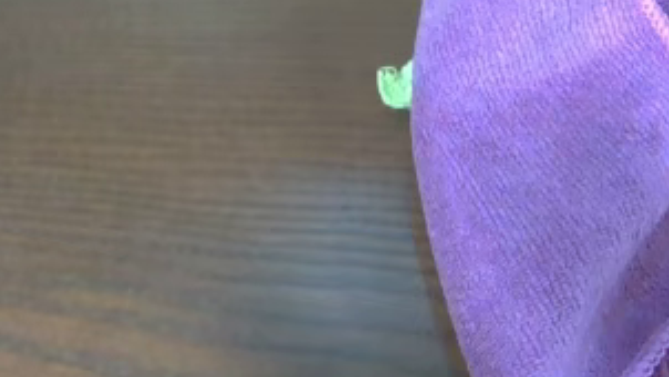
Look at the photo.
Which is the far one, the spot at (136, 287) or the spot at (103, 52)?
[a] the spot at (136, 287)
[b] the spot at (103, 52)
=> [b]
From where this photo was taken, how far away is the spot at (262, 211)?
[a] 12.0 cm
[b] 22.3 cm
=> [b]
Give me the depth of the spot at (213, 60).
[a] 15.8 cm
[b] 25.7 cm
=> [b]
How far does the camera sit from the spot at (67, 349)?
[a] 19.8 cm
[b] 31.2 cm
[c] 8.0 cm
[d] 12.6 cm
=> [a]
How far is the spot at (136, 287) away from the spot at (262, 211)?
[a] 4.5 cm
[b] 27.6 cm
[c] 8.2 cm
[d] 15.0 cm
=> [a]
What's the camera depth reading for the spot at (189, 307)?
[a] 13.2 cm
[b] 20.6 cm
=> [b]
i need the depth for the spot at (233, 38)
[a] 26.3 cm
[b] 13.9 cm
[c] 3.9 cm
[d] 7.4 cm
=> [a]
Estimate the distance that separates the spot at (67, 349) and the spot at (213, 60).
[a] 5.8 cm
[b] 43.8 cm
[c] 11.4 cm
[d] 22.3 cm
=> [c]
